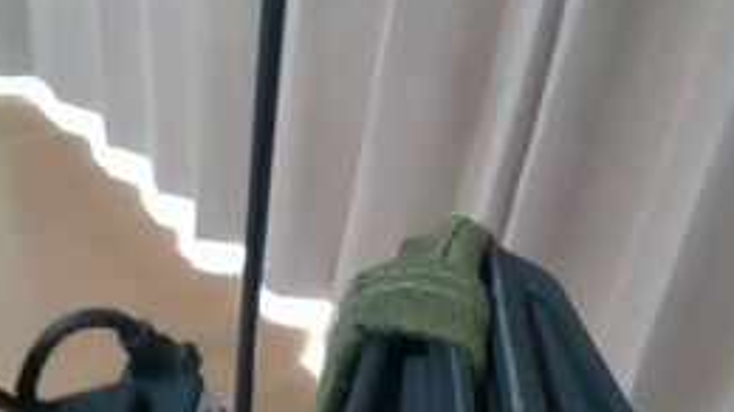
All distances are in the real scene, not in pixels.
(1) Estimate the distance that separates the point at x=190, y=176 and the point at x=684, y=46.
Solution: about 0.817 m
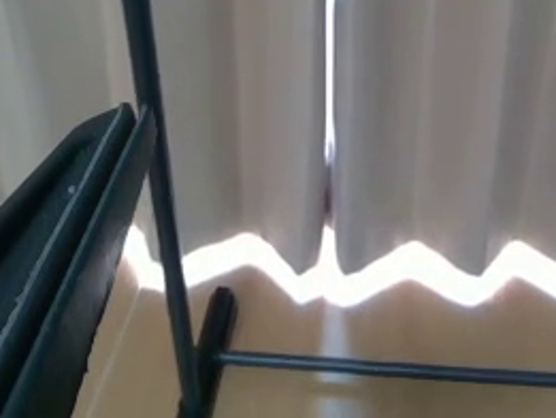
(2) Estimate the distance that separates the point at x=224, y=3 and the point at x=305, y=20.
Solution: about 0.117 m
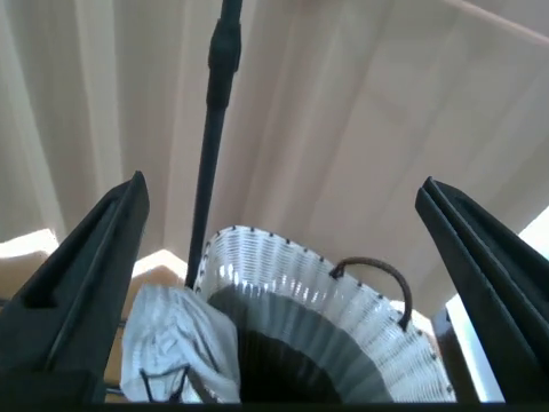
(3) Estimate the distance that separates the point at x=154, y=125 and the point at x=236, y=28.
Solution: about 0.454 m
